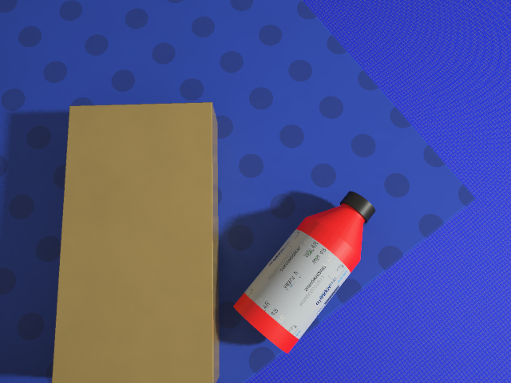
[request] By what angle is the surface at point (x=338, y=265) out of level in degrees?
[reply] Approximately 33 deg.
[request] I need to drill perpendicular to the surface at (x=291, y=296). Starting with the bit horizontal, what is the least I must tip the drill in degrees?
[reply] Approximately 88 deg.
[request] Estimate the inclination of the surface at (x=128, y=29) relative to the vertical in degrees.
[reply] Approximately 90 deg.
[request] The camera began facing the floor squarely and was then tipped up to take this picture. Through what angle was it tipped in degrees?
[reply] Approximately 12 deg.
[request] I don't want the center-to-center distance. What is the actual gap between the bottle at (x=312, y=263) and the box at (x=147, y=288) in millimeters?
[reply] Approximately 15 millimetres.
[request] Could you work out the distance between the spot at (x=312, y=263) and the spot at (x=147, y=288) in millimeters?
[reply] Approximately 139 millimetres.
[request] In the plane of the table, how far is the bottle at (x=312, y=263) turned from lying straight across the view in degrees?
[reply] Approximately 50 deg.
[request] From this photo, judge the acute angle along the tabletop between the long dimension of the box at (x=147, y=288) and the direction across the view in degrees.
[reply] Approximately 89 deg.
